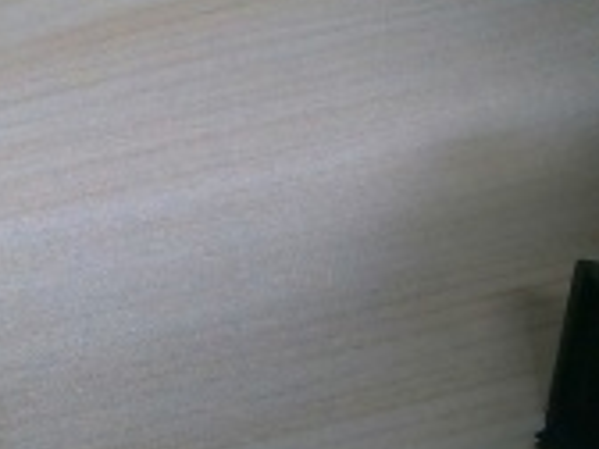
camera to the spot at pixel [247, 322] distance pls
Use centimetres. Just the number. 11.5
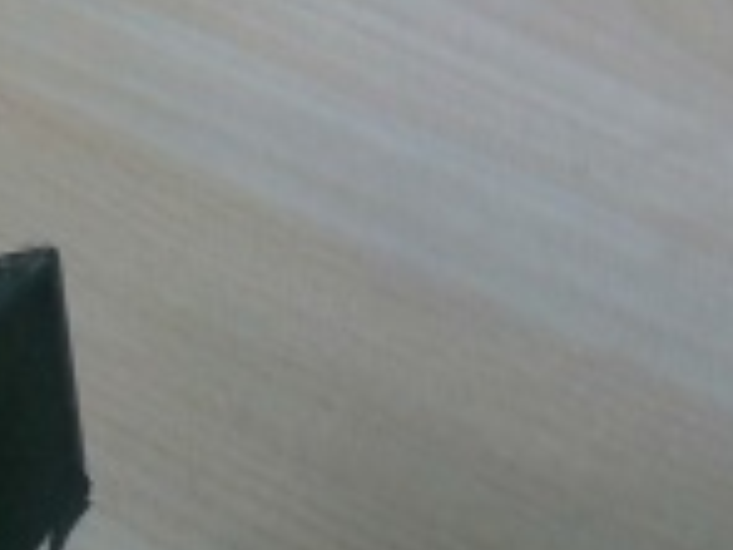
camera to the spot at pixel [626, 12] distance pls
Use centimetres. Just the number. 15.5
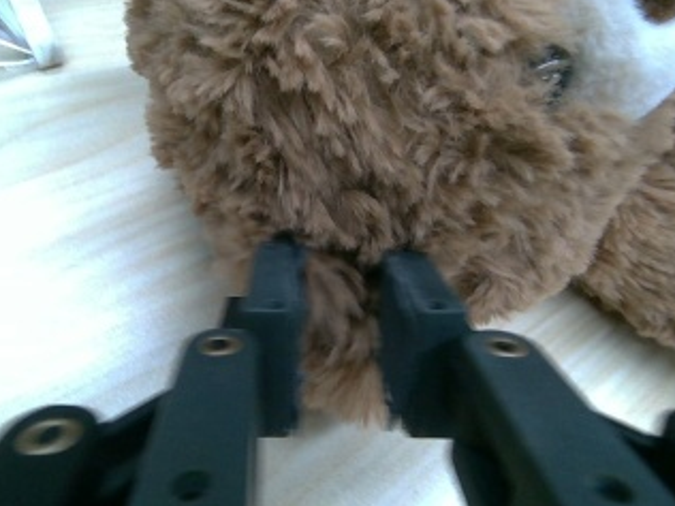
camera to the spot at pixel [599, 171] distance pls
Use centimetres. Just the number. 9.4
